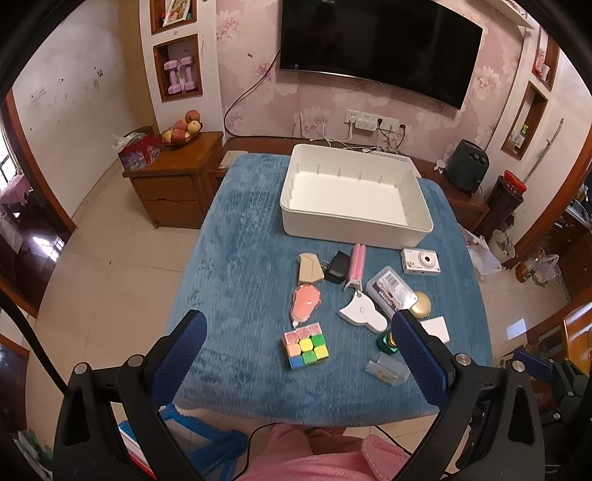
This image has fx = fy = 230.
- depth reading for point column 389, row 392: 29.7cm
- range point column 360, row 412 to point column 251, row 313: 24.8cm
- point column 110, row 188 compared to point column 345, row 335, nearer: Point column 345, row 335
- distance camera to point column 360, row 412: 27.7cm
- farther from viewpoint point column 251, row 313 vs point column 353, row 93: Point column 353, row 93
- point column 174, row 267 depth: 115.2cm
